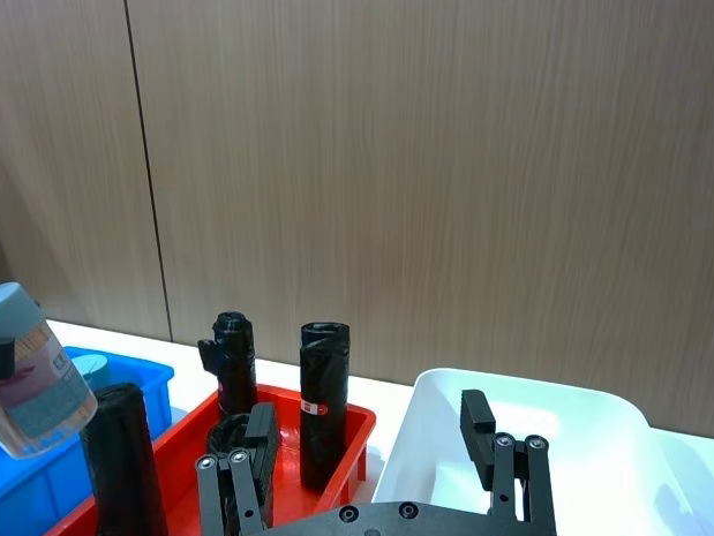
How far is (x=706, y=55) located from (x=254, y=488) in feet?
1.75

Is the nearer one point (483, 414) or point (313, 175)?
point (483, 414)

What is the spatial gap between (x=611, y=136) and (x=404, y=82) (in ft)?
0.76

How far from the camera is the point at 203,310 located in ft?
2.33

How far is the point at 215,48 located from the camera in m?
0.58

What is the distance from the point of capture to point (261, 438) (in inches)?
5.67

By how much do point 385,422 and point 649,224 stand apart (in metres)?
0.37

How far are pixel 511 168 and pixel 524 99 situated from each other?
0.242 feet

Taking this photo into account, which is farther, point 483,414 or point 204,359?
point 204,359

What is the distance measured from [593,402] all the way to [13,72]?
35.01 inches

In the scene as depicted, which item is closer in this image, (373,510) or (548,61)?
(373,510)

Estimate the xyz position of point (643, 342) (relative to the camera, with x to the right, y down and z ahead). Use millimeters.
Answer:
(330, 87, 518)

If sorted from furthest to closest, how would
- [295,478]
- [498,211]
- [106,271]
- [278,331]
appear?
[106,271] → [278,331] → [498,211] → [295,478]

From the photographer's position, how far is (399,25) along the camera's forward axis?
503mm

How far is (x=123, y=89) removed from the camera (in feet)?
2.09

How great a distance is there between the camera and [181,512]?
0.42 metres

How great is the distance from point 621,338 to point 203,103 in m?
0.60

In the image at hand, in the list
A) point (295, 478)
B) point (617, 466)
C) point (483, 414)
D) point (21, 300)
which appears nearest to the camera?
point (483, 414)

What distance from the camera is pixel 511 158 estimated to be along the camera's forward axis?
506 mm

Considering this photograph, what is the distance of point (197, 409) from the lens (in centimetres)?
45.8

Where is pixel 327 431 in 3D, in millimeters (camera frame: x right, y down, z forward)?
(-28, 154, 425)

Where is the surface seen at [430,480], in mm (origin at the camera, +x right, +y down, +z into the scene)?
(74, 214, 454)

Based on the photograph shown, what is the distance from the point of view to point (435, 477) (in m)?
0.46
